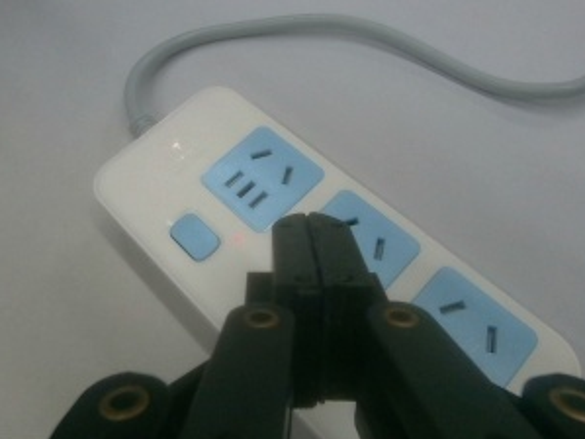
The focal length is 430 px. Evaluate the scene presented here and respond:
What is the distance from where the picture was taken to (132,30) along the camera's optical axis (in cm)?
23.4

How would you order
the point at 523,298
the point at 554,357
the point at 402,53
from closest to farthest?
the point at 554,357
the point at 523,298
the point at 402,53

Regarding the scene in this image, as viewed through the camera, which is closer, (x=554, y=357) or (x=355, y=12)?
(x=554, y=357)

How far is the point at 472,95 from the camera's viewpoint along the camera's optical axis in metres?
0.208

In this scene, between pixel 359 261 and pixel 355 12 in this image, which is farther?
pixel 355 12

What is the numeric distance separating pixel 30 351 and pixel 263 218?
105 millimetres

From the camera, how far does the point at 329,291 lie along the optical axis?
0.079 metres

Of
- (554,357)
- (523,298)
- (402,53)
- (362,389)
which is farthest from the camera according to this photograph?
(402,53)

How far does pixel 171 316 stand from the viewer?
0.535ft

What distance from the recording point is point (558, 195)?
0.184 meters

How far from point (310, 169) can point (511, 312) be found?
0.079 m

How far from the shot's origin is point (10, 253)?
17.6 centimetres

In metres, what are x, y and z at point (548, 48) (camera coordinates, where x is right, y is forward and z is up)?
(0.129, 0.220, 0.086)

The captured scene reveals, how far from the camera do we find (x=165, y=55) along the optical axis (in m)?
0.221

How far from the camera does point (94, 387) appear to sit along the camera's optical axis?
0.186ft

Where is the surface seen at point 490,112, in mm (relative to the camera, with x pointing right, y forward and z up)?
(92, 203, 50)

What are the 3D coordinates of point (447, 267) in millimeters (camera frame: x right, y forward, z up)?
(49, 138, -15)

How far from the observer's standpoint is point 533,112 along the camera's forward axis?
20.2cm

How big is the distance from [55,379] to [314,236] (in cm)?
12.1

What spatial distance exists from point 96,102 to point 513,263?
206mm

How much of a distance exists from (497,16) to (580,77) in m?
0.058

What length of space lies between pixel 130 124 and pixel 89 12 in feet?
0.309

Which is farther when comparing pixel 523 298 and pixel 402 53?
pixel 402 53
